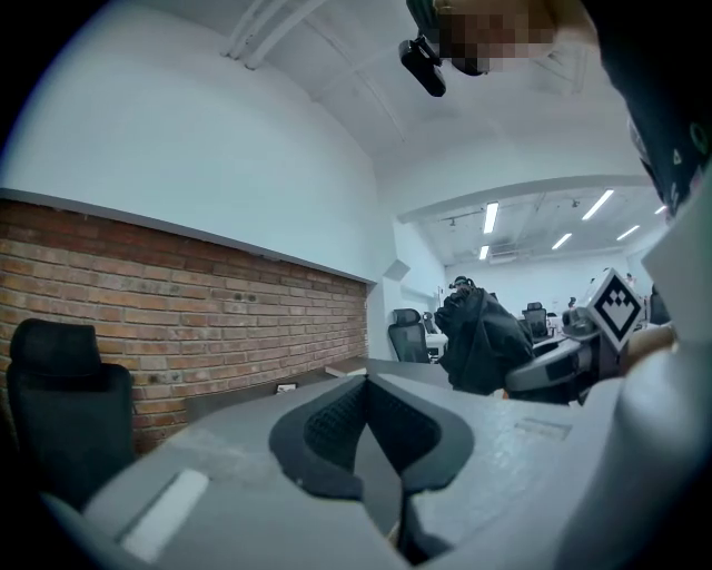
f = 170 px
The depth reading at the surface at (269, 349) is 79cm.
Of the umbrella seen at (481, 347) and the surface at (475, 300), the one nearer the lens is the umbrella seen at (481, 347).
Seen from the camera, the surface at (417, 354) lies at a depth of 150cm.
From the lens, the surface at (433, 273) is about 373cm away.
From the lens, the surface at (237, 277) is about 71cm away.
